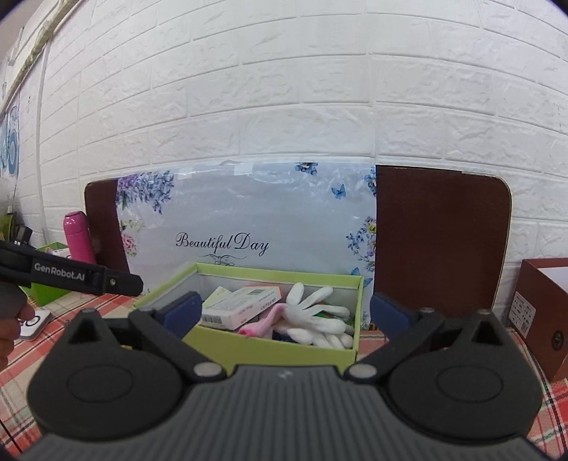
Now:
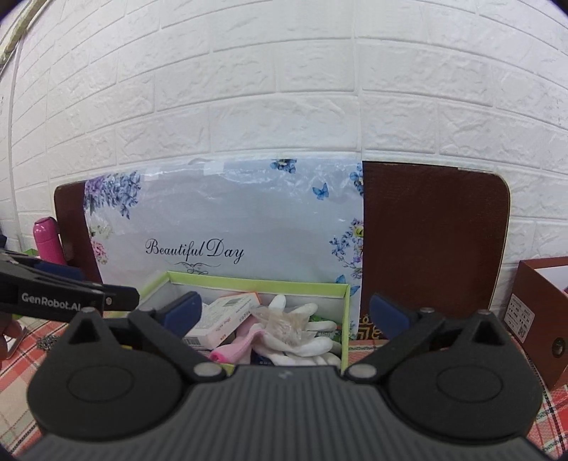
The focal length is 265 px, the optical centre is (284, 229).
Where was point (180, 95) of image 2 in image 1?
[212, 102]
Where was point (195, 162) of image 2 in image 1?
[226, 163]
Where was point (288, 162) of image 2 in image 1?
[310, 165]
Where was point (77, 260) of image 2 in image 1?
[105, 253]
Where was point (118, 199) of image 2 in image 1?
[151, 195]
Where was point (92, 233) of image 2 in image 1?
[123, 227]
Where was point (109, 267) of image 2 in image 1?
[139, 259]
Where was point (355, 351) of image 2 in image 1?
[367, 339]
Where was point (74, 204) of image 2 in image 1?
[106, 199]
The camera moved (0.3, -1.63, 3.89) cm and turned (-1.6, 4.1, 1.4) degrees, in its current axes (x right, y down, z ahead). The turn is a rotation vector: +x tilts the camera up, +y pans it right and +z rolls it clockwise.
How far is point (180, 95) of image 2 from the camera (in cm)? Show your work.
In image 1: (212, 102)
Lens distortion: too large to triangulate
Depth by eye ≈ 33.3 cm
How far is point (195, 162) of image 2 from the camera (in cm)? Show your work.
In image 1: (226, 163)
Lens distortion: small
Corrected for the turn = (226, 163) rotated by (1.6, -4.1, -1.4) degrees = (204, 155)
Parallax in x = 204 − 195 = 9 px, too small to triangulate
Depth by eye ≈ 34.8 cm
